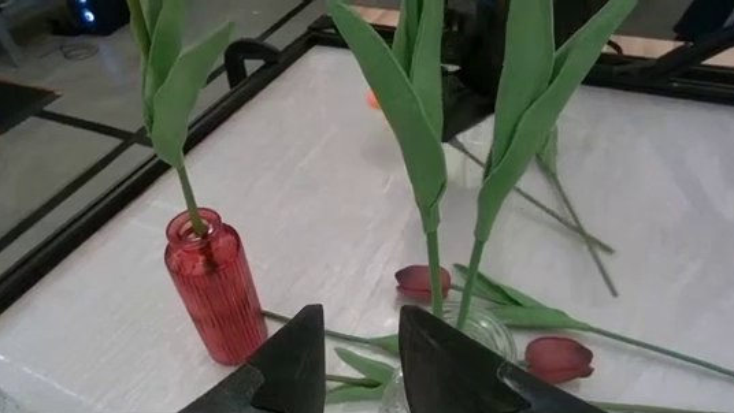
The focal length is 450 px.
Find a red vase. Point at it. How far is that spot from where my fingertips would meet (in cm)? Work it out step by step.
Where the fingertips would meet: at (362, 327), depth ≈ 11.0 cm
Red vase: at (208, 265), depth ≈ 28.2 cm
Forward = object depth - fingertip depth = 28.2 - 11.0 = 17.2 cm
Right of the fingertips ≈ -8.1 cm
Down from the fingertips ≈ -0.9 cm
Total distance = √(forward² + right² + down²) = √(17.2² + (-8.1)² + (-0.9)²) = 19.0 cm
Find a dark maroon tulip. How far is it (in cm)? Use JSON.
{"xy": [558, 356], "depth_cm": 31.4}
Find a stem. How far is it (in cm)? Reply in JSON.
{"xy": [552, 177], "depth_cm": 48.3}
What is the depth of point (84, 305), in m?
0.413
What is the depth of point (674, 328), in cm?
35.2
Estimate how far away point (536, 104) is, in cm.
13.6
